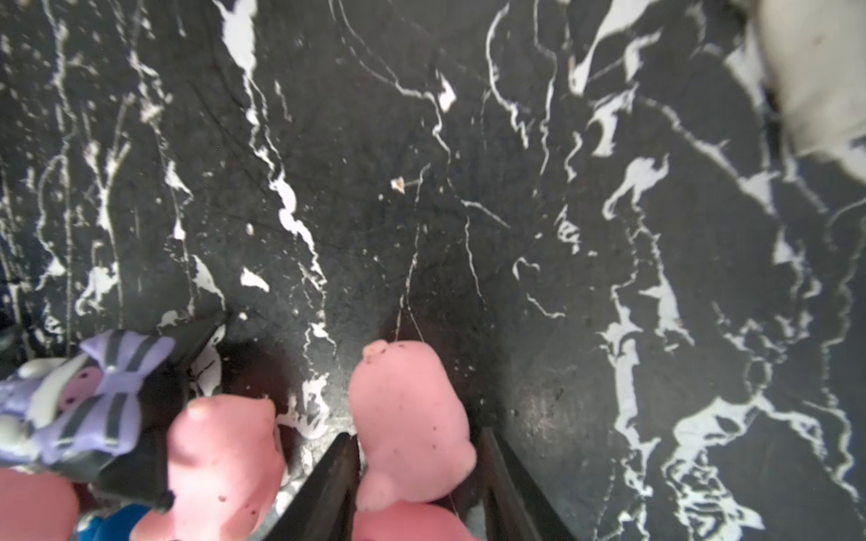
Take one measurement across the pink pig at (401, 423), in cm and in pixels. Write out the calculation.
Physical size: about 3.2 cm
Edge pixels: (356, 427), (467, 419)
Size in pixels = sqrt((467 - 356)^2 + (427 - 419)^2) = 111 px
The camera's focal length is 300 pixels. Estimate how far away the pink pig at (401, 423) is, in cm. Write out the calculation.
Depth = focal length * physical size / size in pixels = 300 * 3.2 / 111 = 8.6 cm
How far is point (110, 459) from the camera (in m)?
0.081
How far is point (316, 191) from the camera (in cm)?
10.4
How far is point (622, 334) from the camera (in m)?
0.099
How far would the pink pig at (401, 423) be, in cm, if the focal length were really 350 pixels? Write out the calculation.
Depth = focal length * physical size / size in pixels = 350 * 3.2 / 111 = 10.1 cm
